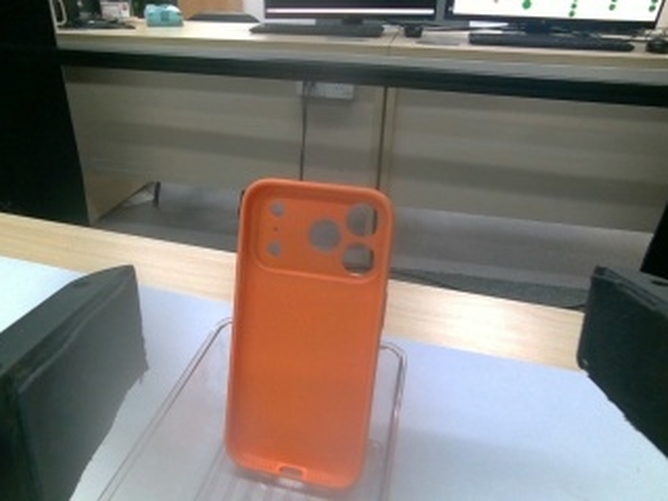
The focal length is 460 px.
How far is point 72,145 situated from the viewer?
1222mm

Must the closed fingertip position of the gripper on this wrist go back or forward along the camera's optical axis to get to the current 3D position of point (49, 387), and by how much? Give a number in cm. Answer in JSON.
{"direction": "back", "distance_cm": 5.1}

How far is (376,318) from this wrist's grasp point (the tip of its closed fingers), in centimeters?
11.6

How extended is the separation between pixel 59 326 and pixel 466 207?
146.5cm

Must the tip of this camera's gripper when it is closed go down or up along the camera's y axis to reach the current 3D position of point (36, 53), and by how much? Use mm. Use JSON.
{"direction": "up", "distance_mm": 492}

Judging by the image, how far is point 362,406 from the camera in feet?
0.755

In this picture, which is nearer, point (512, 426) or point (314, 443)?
point (314, 443)

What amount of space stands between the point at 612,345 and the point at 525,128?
1.349 m

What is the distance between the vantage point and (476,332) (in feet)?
1.251

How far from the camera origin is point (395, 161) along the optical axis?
55.98 inches

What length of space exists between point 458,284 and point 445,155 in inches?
18.98

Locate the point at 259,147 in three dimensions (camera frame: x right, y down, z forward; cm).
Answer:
(-24.0, -33.5, 146.3)

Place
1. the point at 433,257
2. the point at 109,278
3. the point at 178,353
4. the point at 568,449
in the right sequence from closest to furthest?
the point at 109,278 → the point at 568,449 → the point at 178,353 → the point at 433,257

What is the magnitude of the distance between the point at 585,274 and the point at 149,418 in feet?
5.619

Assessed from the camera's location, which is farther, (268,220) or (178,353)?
(178,353)

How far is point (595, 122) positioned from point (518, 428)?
4.031 ft

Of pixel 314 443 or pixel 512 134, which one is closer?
pixel 314 443

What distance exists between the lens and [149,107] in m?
1.476

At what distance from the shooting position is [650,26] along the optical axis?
1327mm

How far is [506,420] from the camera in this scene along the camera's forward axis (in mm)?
278

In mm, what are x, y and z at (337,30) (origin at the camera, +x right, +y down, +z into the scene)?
(10, -708, 1452)

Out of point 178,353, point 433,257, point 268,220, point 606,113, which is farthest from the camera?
point 433,257

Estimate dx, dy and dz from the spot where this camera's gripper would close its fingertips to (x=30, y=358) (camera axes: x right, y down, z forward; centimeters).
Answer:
(-4.6, 0.8, -5.3)

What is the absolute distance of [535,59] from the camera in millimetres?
1158

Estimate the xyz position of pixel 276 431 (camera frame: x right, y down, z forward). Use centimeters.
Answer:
(-3.0, 9.6, 23.9)

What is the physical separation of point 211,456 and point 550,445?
19.3 cm

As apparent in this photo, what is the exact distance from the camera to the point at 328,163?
1.456 m
